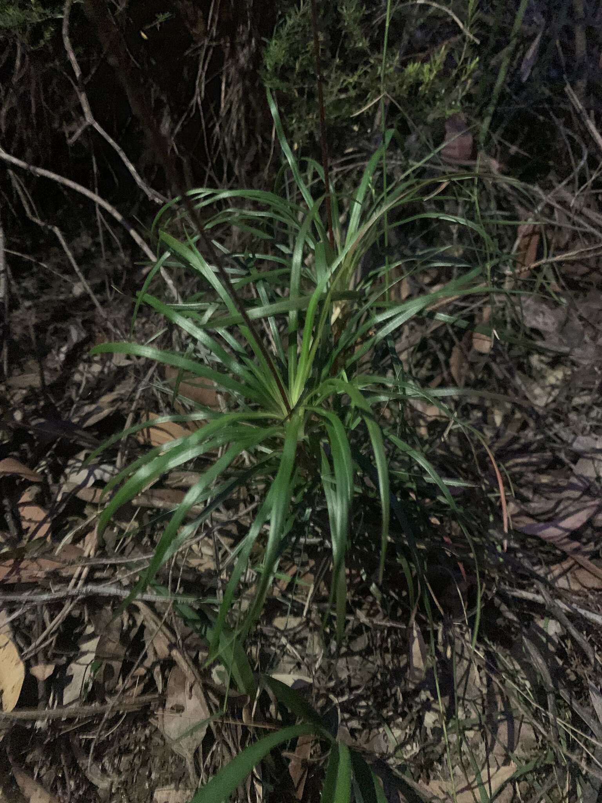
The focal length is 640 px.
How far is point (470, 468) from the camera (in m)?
0.68
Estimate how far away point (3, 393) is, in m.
0.72
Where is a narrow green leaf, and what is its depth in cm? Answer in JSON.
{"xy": [296, 703], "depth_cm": 48.7}
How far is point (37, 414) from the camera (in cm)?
71.2
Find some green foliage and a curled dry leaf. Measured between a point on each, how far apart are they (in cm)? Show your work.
Green foliage: at (298, 378), depth ≈ 49.1 cm
Curled dry leaf: at (184, 717), depth ≈ 52.6 cm
Offset in the image plane ≈ 29.1 cm
Depth offset = 52.6 - 49.1 = 3.5 cm
Total distance = √(offset in the image plane² + depth offset²) = √(29.1² + 3.5²) = 29.3 cm
